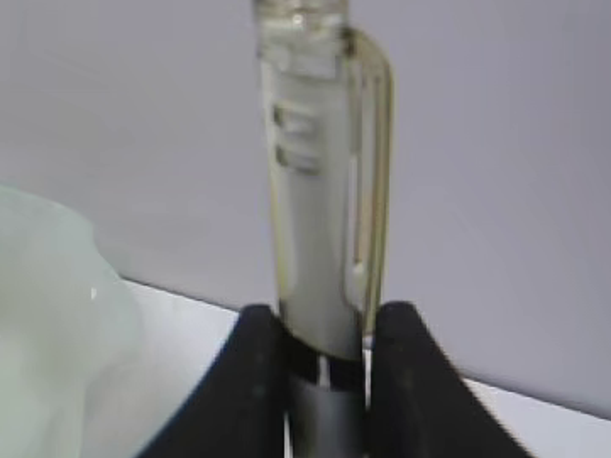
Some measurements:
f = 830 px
the point at [16, 376] further from lens than the upright pen at [322, 333]
A) No
B) Yes
-> B
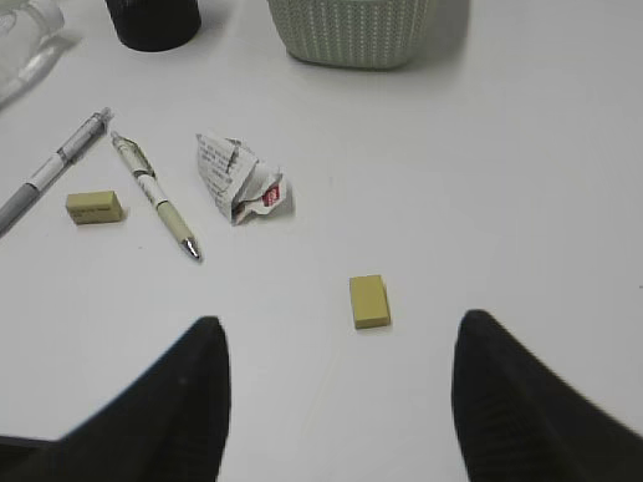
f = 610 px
the point at [580, 82] further from lens than the eraser at [370, 302]
A) Yes
B) No
-> A
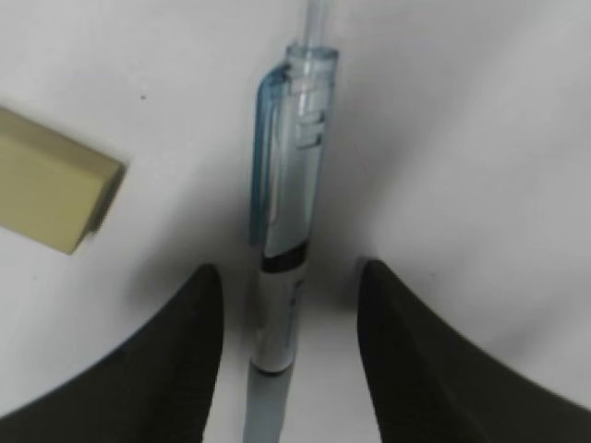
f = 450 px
the point at [310, 95] further from lens than the point at [6, 377]
A) No
B) Yes
-> A
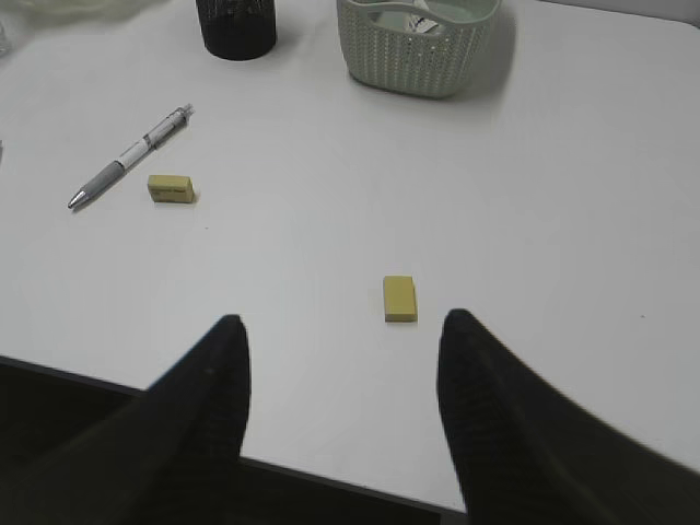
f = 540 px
the point at [631, 94] further from lens than the eraser at [398, 300]
A) No
B) Yes
-> B
